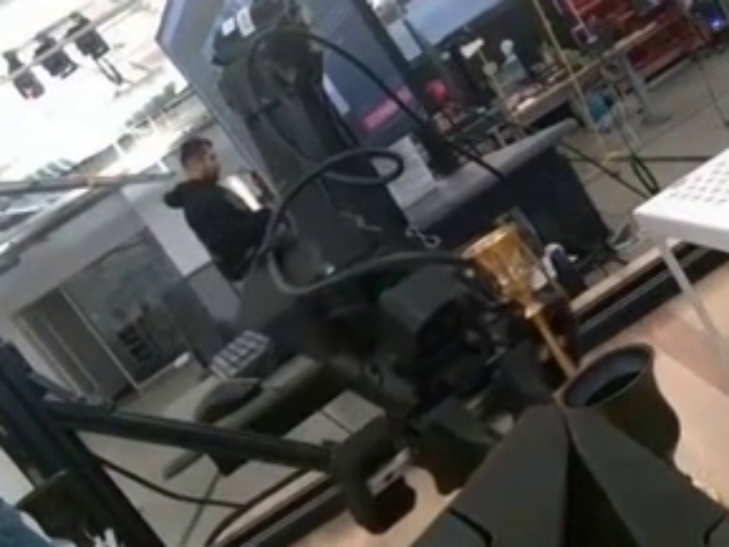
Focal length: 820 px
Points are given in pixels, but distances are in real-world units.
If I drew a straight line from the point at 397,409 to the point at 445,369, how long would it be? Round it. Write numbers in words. Three centimetres.
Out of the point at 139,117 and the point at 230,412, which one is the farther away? The point at 139,117.
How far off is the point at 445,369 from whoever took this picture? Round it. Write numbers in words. Forty-six centimetres.
